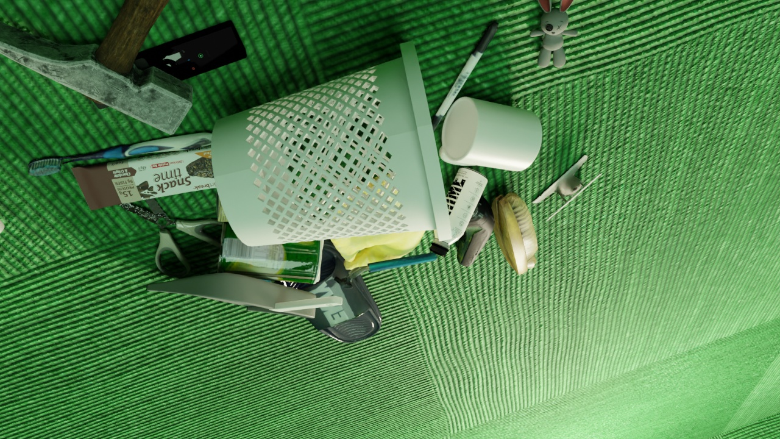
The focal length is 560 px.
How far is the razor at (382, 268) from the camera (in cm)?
74.7
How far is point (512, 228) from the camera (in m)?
0.803
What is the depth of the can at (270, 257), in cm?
67.8
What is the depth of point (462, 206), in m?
0.701
